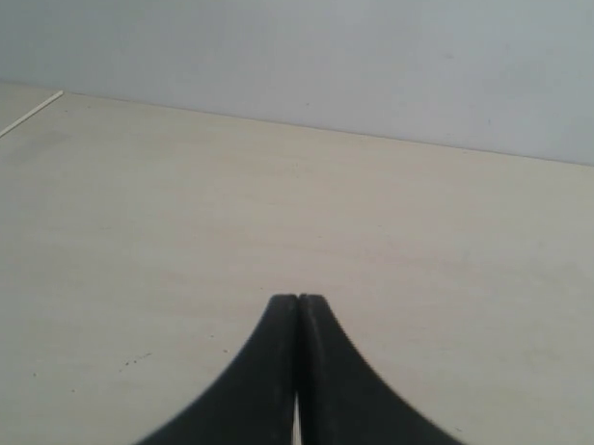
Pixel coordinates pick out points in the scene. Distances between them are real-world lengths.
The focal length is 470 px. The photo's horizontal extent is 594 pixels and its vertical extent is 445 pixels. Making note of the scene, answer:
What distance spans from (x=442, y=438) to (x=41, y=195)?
1.601 feet

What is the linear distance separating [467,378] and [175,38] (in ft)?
1.70

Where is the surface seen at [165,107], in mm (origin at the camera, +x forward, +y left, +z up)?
(673, 188, 164)

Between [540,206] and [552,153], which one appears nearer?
[540,206]

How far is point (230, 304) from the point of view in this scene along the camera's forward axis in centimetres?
37.6

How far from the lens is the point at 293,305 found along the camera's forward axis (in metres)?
0.11

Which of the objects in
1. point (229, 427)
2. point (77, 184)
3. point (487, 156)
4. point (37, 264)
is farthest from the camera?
point (487, 156)

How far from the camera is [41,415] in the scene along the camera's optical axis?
11.37 inches

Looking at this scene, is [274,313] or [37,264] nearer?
[274,313]

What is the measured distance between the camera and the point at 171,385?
31.4 cm

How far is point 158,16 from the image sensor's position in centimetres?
59.2

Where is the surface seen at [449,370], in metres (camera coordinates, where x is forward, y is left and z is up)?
(0.349, -0.110, -0.106)

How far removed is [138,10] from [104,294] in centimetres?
39.1

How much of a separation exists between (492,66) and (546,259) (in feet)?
0.87

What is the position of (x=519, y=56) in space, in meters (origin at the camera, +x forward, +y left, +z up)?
(0.589, -0.277, 0.208)

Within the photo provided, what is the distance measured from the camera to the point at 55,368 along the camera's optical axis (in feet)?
1.03

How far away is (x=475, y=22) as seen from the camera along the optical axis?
0.57 metres

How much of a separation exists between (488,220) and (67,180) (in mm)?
450

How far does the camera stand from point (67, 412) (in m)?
0.29

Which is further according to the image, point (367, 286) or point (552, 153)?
point (552, 153)

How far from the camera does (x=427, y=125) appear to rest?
65.9 cm

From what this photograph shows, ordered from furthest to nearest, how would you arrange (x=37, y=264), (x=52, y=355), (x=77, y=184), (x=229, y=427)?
(x=77, y=184)
(x=37, y=264)
(x=52, y=355)
(x=229, y=427)

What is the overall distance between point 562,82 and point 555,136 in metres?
0.08
